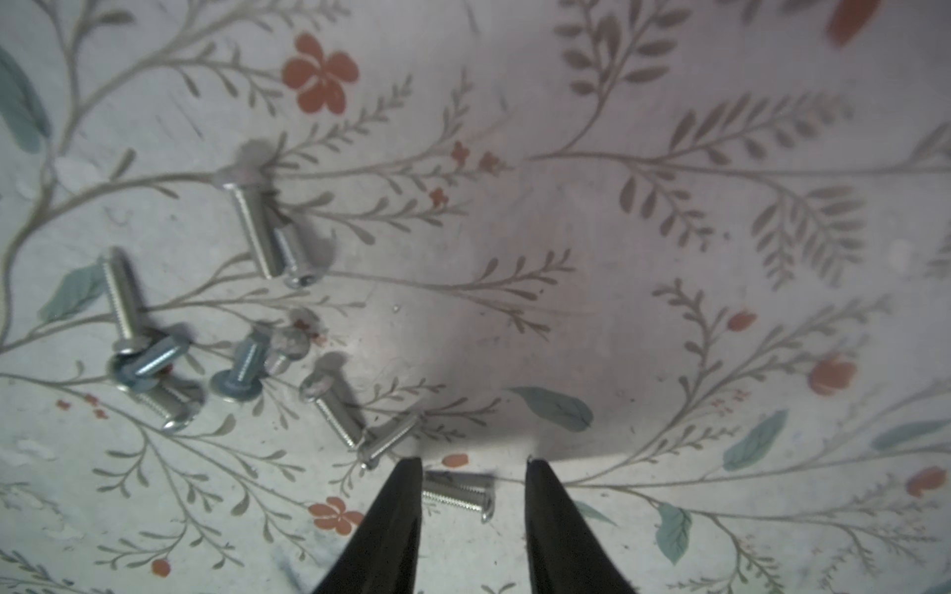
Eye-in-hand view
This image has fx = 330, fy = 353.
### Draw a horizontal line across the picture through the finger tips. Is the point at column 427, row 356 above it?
Yes.

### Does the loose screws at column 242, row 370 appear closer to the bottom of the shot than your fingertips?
No.

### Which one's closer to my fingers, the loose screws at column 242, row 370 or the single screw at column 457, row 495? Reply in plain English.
I'd say the single screw.

